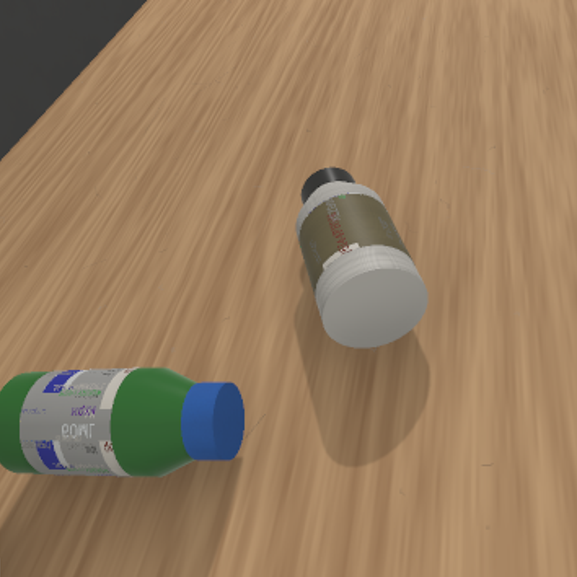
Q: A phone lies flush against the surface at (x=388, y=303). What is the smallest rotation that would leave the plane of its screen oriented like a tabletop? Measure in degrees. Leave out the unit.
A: 90
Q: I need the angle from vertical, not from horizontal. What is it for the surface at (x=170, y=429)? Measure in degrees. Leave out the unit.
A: 41
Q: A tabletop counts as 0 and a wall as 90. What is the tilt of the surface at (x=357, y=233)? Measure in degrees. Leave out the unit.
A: 8
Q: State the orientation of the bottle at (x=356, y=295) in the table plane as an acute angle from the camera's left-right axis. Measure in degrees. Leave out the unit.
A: 80
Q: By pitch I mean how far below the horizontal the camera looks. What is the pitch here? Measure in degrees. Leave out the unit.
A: 42
